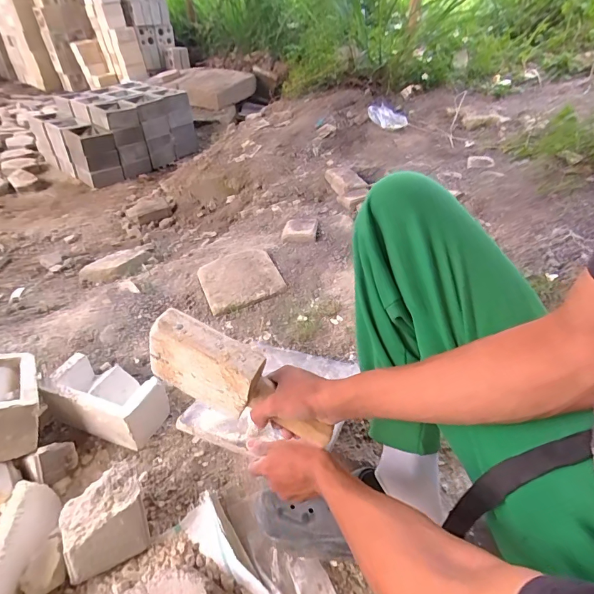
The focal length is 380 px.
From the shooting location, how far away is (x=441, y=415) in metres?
0.376

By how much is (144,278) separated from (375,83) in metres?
1.753

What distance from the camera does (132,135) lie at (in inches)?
89.37

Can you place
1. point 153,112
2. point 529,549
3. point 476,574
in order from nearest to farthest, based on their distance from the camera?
point 476,574 < point 529,549 < point 153,112

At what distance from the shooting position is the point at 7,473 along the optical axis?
60.5 cm

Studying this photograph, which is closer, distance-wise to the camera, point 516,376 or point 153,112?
point 516,376

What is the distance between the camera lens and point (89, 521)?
520 mm

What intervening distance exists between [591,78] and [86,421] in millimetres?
2706

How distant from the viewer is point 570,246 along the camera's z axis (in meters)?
1.073

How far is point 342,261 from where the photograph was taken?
107.0 cm

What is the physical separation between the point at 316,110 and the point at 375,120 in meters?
0.312

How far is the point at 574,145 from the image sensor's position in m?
1.350

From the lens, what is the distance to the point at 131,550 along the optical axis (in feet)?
1.792

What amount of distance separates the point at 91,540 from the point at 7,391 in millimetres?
309

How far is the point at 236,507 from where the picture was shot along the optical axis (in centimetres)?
61.0

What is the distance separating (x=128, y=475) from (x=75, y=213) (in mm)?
1791

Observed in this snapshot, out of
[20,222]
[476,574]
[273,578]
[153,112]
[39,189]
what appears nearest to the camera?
[476,574]

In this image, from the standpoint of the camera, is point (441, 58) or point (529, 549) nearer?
point (529, 549)

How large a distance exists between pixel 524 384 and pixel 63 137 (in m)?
2.506

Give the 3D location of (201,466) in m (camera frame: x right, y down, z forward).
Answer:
(-0.169, 0.297, 0.670)

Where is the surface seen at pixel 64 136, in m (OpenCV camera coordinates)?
(-1.281, -0.882, 2.096)

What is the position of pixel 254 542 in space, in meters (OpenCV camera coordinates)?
(-0.062, 0.354, 0.551)

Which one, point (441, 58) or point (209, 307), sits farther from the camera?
point (441, 58)
